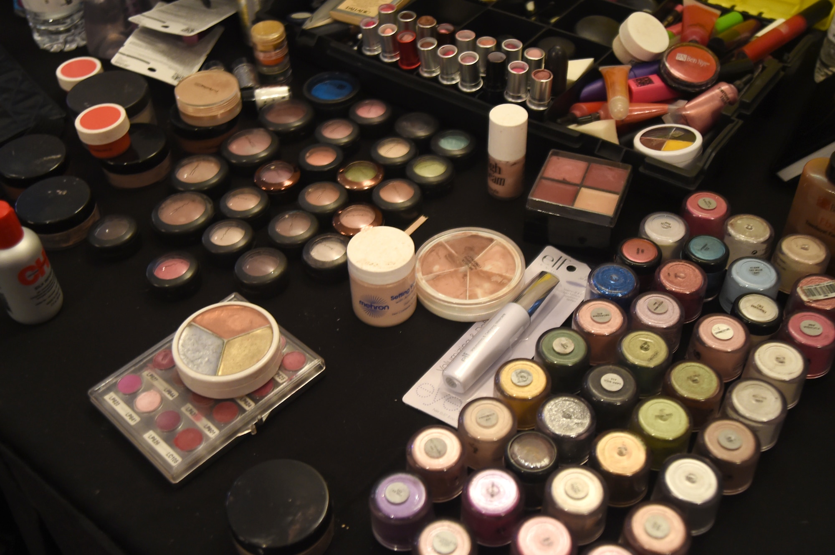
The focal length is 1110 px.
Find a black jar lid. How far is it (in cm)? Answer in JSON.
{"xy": [110, 92], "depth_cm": 91.8}
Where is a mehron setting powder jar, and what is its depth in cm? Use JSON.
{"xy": [382, 276], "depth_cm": 75.5}
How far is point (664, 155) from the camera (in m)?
0.833
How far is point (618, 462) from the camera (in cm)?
67.1
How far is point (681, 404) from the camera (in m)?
0.698
